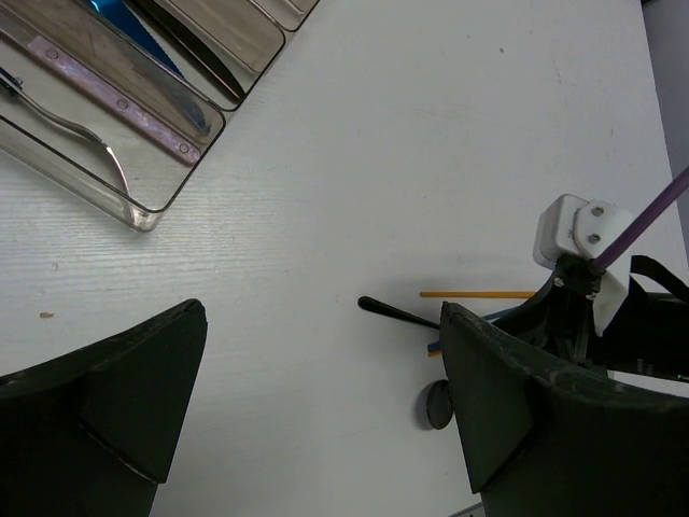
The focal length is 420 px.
### How far into the scene is the spot at (123, 139), counting from the camera?
28.1cm.

### Tell me if the spot at (140, 428) is nearer to the camera than 7cm. True or false?
False.

### How far does the spot at (122, 430) lie from the point of view of this shot?
9.4cm.

### Compared to the spot at (44, 93), how much farther from the lens is the spot at (427, 65)?
17.3cm.

### I'd like the distance from the camera to the spot at (192, 256).
29.6cm.

### Does the spot at (200, 289) lie beyond 59cm of the camera? True or false?
False.

### Determine the distance from the spot at (140, 428) to the spot at (123, 139).
23.7cm.

